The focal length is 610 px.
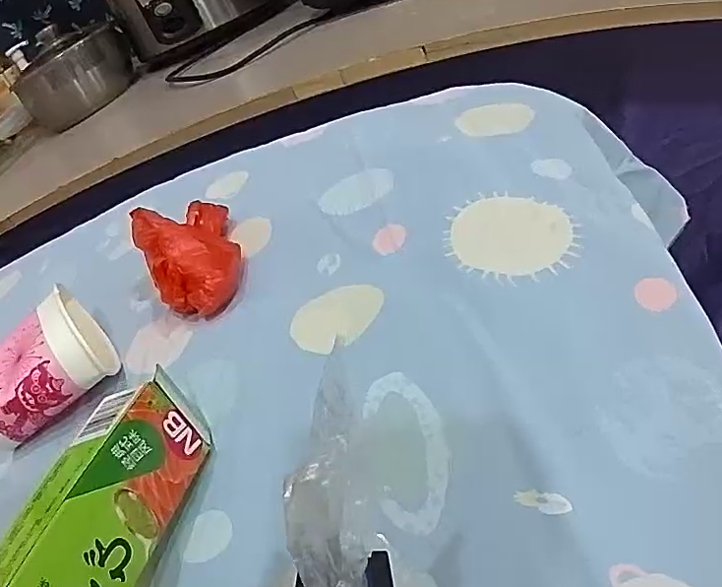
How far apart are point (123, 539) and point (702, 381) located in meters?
0.218

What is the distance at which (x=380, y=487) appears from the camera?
21.0cm

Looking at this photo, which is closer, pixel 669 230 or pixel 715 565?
pixel 715 565

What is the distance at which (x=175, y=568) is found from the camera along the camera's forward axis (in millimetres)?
207

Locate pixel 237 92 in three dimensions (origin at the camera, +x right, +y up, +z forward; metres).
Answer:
(-0.114, 0.196, 0.555)

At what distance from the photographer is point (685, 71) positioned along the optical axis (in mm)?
533

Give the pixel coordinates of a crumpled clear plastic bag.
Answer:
(331, 543)

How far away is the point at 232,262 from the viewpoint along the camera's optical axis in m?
0.335

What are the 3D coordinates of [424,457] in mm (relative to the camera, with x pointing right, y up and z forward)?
(23, -59, 214)

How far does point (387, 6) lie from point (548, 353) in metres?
0.526

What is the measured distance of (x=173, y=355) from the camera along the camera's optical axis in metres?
0.313

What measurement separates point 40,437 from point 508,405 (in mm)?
253

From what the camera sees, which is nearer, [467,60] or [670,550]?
[670,550]

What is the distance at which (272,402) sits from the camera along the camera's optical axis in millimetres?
260

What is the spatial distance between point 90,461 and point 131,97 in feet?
2.332

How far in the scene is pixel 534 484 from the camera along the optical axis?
0.192 meters

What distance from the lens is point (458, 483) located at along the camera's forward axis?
0.661ft

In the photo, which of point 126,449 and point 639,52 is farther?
point 639,52
